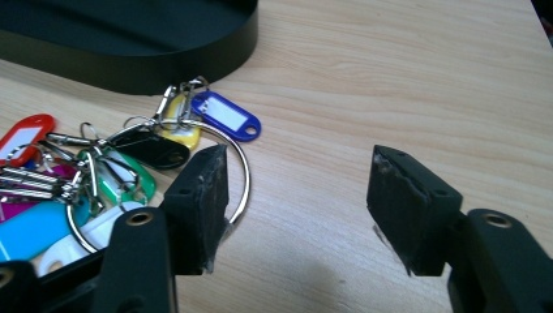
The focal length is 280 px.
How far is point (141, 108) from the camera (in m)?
0.180
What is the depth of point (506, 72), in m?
0.227
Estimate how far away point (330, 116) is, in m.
0.185
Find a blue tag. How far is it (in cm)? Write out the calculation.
Position in the image: (224, 114)
Endpoints: (193, 96), (258, 136)
Size in pixels = √((258 - 193)² + (136 - 96)²) = 76 px
Actual size ≈ 4.8 cm
Depth = focal length · actual size / size in pixels = 280 · 4.8 / 76 = 17.7 cm
